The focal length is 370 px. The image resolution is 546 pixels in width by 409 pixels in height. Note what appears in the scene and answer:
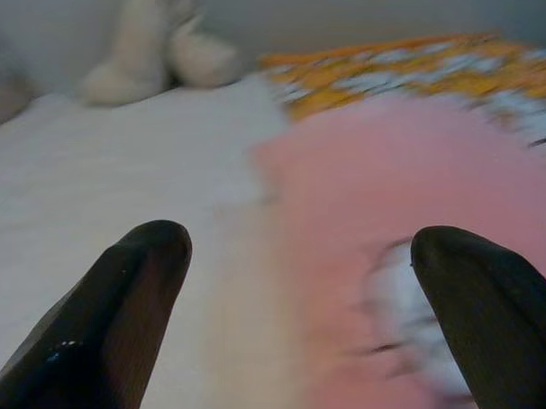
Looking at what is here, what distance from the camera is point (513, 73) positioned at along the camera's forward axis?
84.5 centimetres

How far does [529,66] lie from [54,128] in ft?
3.849

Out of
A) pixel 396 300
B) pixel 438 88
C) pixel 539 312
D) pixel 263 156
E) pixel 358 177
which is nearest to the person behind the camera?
pixel 539 312

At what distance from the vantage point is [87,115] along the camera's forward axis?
971 mm

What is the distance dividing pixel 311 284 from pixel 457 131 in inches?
6.50

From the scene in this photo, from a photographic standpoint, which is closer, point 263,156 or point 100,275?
point 100,275

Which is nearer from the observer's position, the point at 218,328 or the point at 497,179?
the point at 497,179

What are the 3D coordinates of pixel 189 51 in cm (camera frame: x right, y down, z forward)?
(-23.4, -42.7, 102.0)

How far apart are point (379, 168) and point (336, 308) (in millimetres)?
113

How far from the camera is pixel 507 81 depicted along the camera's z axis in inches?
31.81

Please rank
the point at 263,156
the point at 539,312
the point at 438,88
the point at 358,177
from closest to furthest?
1. the point at 539,312
2. the point at 358,177
3. the point at 263,156
4. the point at 438,88

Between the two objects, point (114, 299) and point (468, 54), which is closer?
point (114, 299)

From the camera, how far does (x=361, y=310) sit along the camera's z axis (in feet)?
0.654

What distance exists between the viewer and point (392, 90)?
2.759 ft

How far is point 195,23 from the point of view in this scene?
1030 millimetres

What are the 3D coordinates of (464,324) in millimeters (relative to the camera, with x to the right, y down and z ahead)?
(42, 26, 80)

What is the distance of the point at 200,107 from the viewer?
0.909 metres

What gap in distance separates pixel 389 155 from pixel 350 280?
0.110m

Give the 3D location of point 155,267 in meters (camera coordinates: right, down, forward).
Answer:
(-0.025, 0.014, 0.079)

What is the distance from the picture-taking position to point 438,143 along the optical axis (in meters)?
0.271

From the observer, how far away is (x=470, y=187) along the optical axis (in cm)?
23.5

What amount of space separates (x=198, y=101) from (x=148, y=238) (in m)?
0.931

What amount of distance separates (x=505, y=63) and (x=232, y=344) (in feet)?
3.169
